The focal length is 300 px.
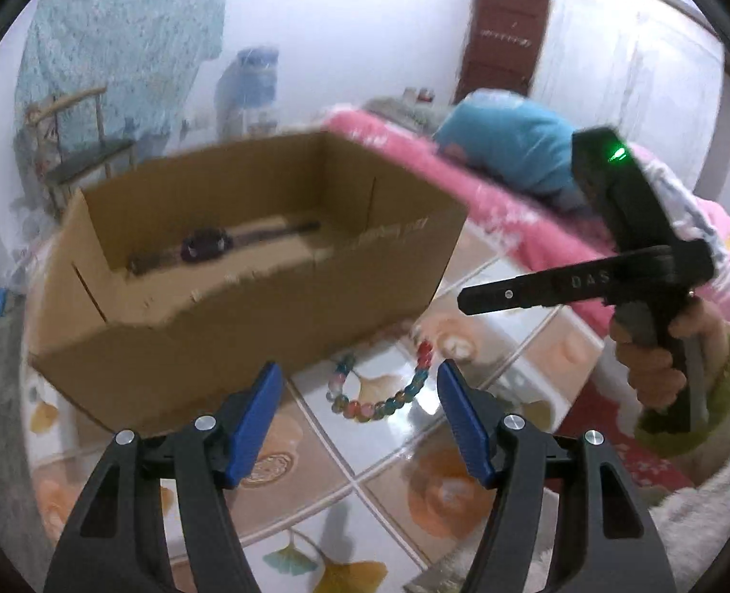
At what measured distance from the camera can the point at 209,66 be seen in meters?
1.18

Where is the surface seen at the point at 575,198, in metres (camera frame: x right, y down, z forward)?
(0.376, -0.173, 0.405)

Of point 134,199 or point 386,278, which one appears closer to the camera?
point 386,278

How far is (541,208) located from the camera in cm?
46.4

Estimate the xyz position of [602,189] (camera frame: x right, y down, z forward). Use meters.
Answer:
(0.155, -0.068, 0.135)

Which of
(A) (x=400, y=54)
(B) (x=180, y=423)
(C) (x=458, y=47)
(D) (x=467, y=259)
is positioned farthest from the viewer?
(C) (x=458, y=47)

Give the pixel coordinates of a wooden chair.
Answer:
[92, 159]

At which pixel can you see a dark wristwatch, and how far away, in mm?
[205,244], 284 mm

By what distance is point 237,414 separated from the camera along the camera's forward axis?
0.08 meters

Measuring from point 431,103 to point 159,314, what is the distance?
137.8 cm

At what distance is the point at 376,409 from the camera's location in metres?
0.20

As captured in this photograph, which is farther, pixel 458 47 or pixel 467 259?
pixel 458 47

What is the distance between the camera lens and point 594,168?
129mm

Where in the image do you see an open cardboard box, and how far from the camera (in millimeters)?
(263, 304), 143 millimeters

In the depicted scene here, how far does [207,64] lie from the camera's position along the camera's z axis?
1.16 m

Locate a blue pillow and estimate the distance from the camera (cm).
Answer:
[507,141], 44.0 cm

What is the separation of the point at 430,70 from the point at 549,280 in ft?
9.69

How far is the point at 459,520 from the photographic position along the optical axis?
149 mm

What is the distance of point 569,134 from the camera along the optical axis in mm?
374

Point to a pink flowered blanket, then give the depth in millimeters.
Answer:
[527, 222], 412 millimeters

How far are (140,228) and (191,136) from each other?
1.75m

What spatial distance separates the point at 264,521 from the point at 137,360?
0.12m
